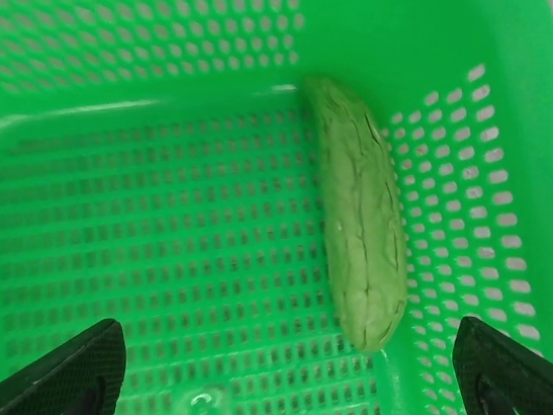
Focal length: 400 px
the light green vegetable at (362,225) z distance from camera	6.9 inches.
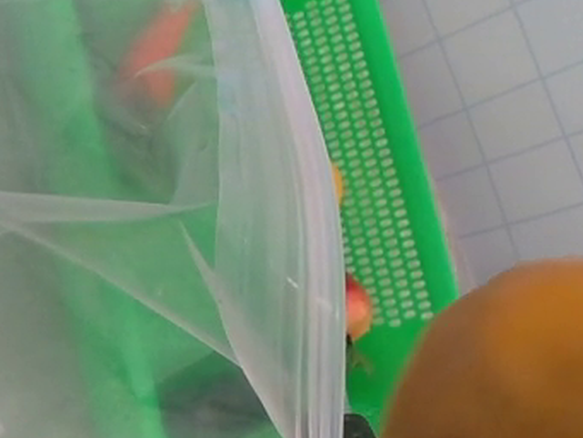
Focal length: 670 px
the spot at (168,437) z distance from camera	10.7 inches.
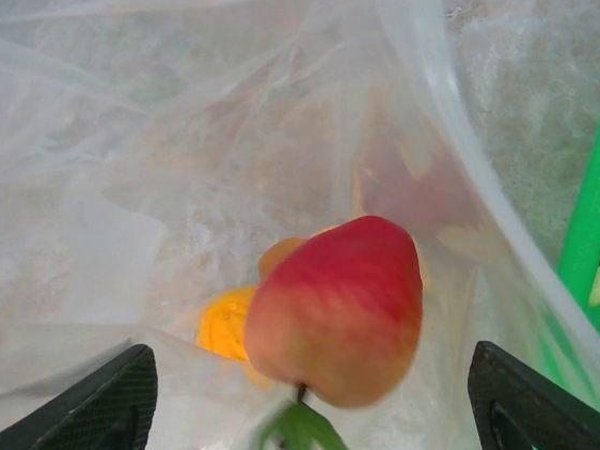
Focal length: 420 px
the red fruit at (334,310) z distance from camera	5.4 inches.
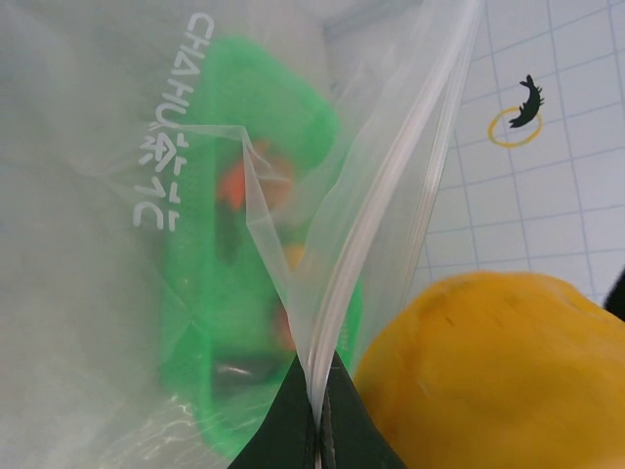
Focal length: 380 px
the spot at (339,415) z distance from camera	2.5 inches.
